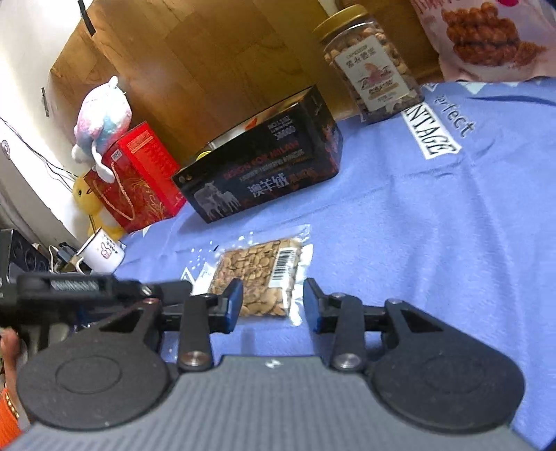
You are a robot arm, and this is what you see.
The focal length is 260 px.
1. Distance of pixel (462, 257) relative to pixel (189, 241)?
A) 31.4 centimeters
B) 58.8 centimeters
A)
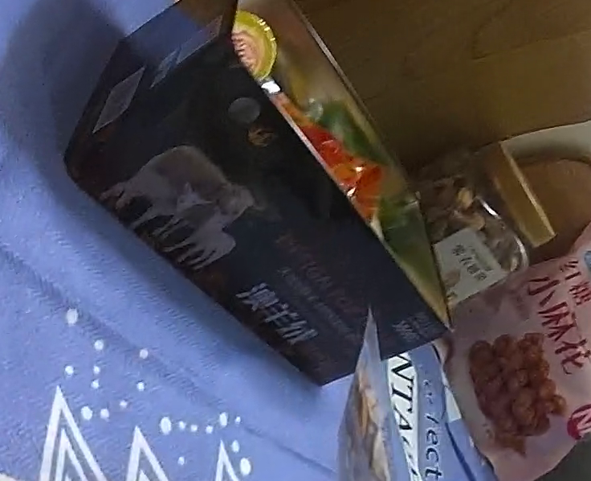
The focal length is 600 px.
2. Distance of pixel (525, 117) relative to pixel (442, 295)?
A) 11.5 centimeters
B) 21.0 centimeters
B)
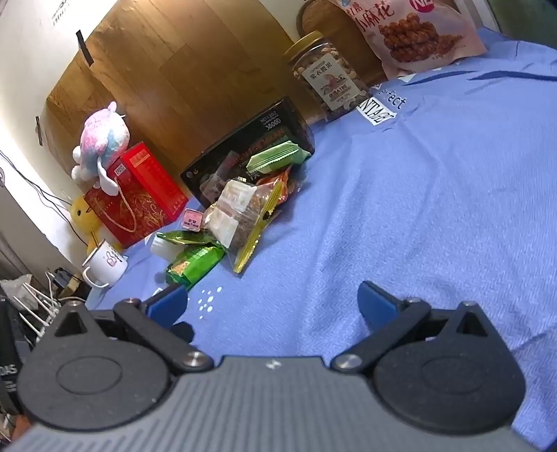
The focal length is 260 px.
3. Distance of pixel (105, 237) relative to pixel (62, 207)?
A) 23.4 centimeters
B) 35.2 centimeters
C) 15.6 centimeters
B)
